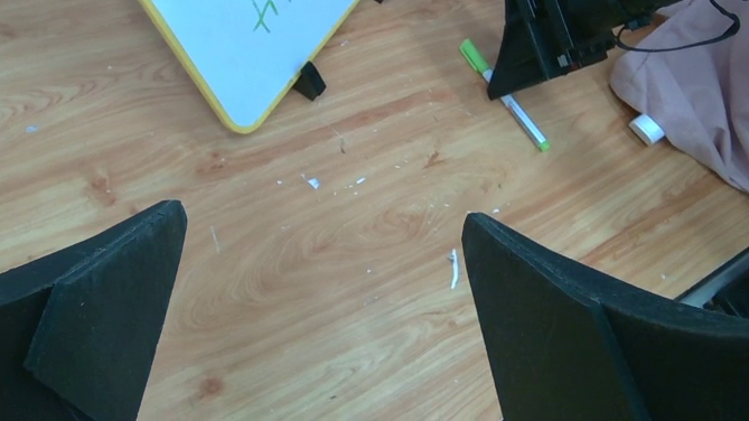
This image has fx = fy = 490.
[request] gripper pushed 200mm where it points... still short of the marker?
a: No
b: Yes
[reply] b
[request] State whether the marker appears left or right of the gripper.
a: left
b: right
[reply] b
